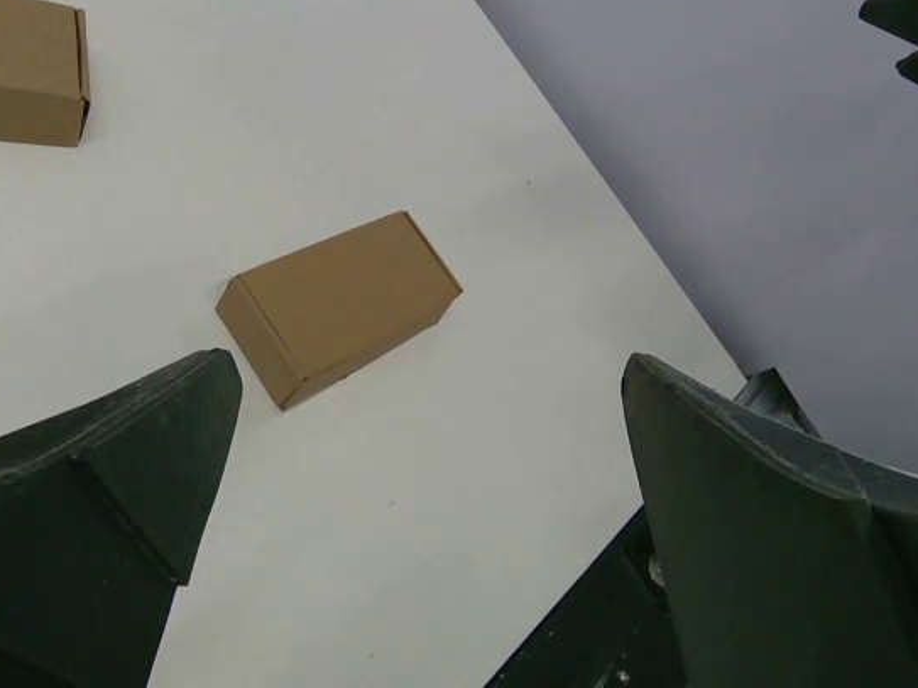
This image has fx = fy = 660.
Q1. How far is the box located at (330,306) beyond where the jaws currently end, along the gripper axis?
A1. Roughly 22.2 centimeters.

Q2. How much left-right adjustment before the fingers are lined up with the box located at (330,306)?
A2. Roughly 8.8 centimeters to the left for the box located at (330,306).

